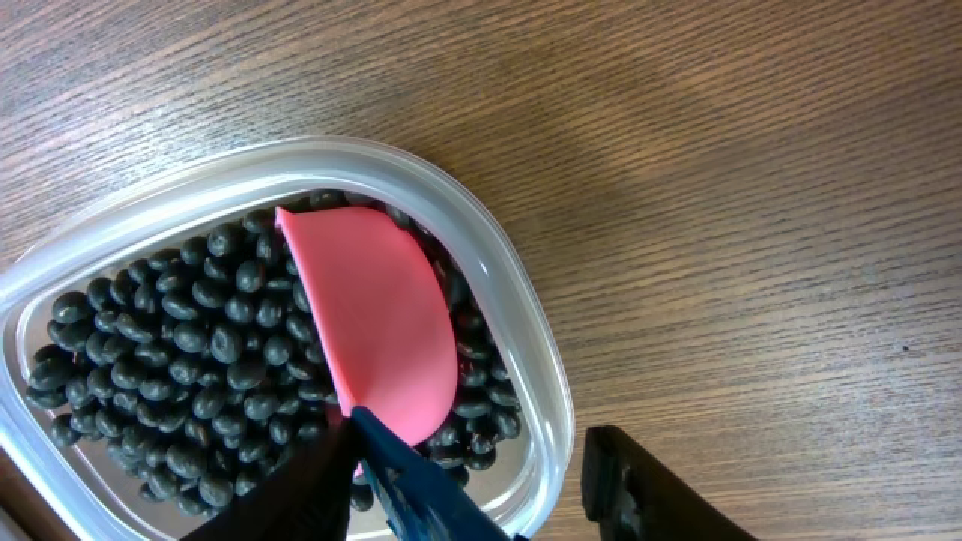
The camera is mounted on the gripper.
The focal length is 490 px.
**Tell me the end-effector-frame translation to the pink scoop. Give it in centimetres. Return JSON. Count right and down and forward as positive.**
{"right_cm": -2.4, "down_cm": -1.6, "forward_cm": 3.2}

